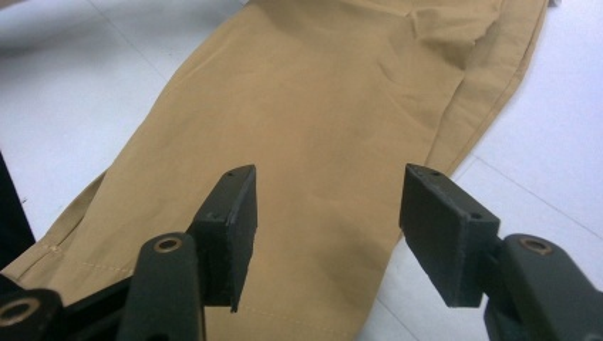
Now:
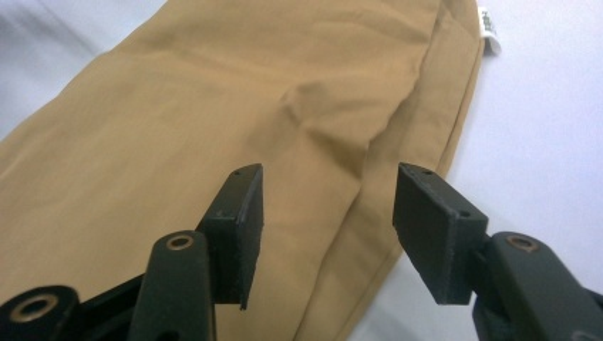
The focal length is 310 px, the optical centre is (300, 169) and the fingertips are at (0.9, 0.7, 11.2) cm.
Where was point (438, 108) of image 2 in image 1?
[516, 33]
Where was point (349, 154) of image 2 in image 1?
[458, 49]
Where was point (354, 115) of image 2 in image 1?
[461, 27]
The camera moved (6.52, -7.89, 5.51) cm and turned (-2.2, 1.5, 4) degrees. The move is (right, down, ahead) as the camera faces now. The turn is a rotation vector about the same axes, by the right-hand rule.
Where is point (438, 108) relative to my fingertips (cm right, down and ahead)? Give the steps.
In image 1: (516, 33)
Lens distortion: small
Corrected for the turn = (516, 33) rotated by (2.2, -1.5, -4) degrees = (498, 6)
Disparity in y = 6 − 108 = -102 px
Pixels from centre = 6 − 169 = -163 px
Depth = (focal length × move down − pixels from centre × move ahead) ÷ disparity = (310 × (-7.89) − (-163) × 5.51) ÷ (-102) = (-2445.9 − (-898.13)) ÷ (-102) = -1547.77 ÷ (-102) = 15.2 cm
Right of the camera = (x − centre x) × depth ÷ focal length = (438 − 300) × 15.2 ÷ 310 = 6.8 cm
Down from the camera = (y − centre y) × depth ÷ focal length = (108 − 169) × 15.2 ÷ 310 = -3.0 cm
From the fingertips = (right, down, depth) − fingertips = (6.8, -3.0, 15.2) − (0.9, 0.7, 11.2) = (5.9, -3.7, 4.0) cm
Between the fingers? no
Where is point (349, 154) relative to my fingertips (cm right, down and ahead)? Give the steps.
In image 1: (458, 49)
Lens distortion: small
Corrected for the turn = (458, 49) rotated by (2.2, -1.5, -4) degrees = (441, 26)
Disparity in y = 26 − 154 = -128 px
Pixels from centre = 26 − 169 = -143 px
Depth = (focal length × move down − pixels from centre × move ahead) ÷ disparity = (310 × (-7.89) − (-143) × 5.51) ÷ (-128) = (-2445.9 − (-787.93)) ÷ (-128) = -1657.97 ÷ (-128) = 13.0 cm
Right of the camera = (x − centre x) × depth ÷ focal length = (349 − 300) × 13.0 ÷ 310 = 2.1 cm
Down from the camera = (y − centre y) × depth ÷ focal length = (154 − 169) × 13.0 ÷ 310 = -0.6 cm
From the fingertips = (right, down, depth) − fingertips = (2.1, -0.6, 13.0) − (0.9, 0.7, 11.2) = (1.2, -1.3, 1.8) cm
Between the fingers? no
